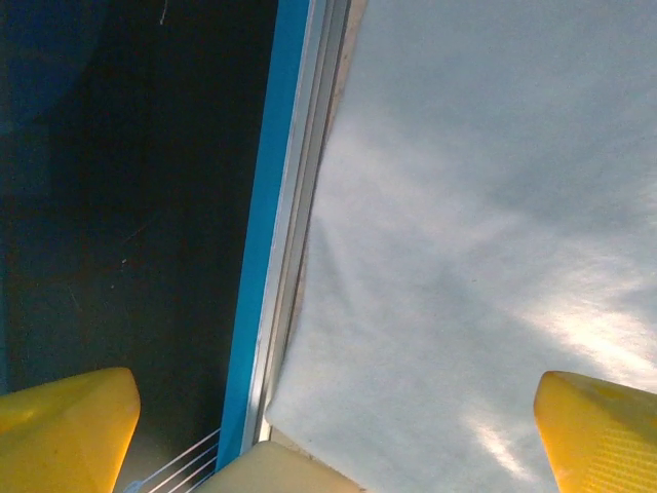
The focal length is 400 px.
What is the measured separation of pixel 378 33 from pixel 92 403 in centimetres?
24.7

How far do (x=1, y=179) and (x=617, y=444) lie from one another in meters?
0.26

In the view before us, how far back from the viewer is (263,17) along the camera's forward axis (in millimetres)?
283

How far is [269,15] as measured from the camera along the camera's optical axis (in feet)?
0.94

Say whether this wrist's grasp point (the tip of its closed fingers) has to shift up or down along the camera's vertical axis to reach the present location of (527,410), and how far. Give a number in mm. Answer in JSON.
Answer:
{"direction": "down", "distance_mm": 62}

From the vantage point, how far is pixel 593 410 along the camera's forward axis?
73 mm

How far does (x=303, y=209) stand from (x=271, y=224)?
0.099 ft

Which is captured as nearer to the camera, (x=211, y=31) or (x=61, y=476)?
(x=61, y=476)

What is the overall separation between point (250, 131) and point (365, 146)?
0.318ft

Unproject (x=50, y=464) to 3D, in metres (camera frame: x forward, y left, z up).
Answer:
(0.068, 0.047, -0.037)

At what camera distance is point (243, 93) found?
0.953 feet

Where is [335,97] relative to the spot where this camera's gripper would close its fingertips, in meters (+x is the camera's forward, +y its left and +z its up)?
(0.178, -0.003, 0.135)

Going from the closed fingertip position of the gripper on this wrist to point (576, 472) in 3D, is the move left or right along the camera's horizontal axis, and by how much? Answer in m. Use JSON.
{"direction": "right", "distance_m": 0.048}

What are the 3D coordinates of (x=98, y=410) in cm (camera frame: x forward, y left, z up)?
(8.0, 4.7, -3.3)

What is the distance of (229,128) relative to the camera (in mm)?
291

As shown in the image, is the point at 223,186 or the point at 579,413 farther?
the point at 223,186

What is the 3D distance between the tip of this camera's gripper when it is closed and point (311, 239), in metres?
0.21

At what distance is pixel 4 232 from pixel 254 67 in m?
0.19

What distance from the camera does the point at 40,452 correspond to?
65 millimetres

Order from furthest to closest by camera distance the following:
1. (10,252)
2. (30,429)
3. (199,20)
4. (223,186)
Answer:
(223,186)
(199,20)
(10,252)
(30,429)

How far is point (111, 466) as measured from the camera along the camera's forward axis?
0.279 ft

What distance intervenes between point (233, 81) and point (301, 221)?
10.9cm

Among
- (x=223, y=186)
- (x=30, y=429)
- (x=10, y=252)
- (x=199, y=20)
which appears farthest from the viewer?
(x=223, y=186)

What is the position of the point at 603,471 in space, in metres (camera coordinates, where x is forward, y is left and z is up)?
(0.071, -0.049, -0.041)

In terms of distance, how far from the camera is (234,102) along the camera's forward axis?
0.939 ft

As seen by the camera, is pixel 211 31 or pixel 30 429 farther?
pixel 211 31

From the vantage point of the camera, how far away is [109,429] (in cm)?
8.4
